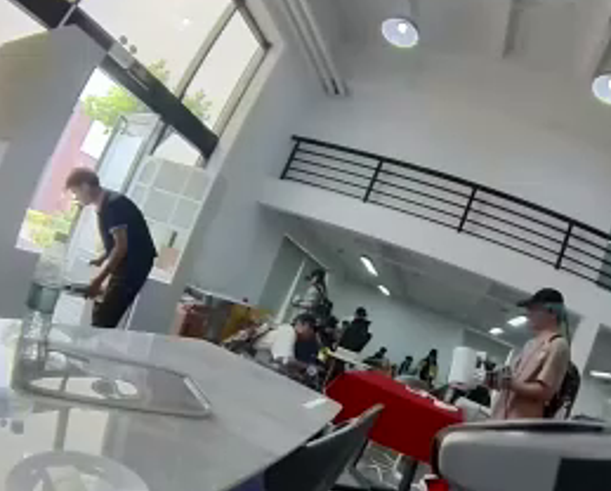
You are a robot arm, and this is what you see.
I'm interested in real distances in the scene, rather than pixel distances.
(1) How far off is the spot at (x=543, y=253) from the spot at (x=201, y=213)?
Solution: 446cm
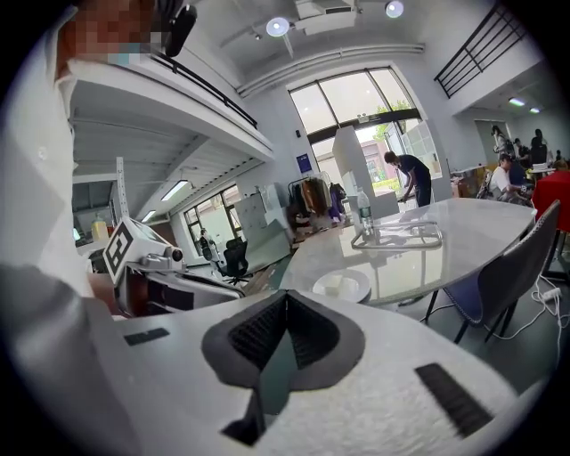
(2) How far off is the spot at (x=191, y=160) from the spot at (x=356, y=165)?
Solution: 328cm
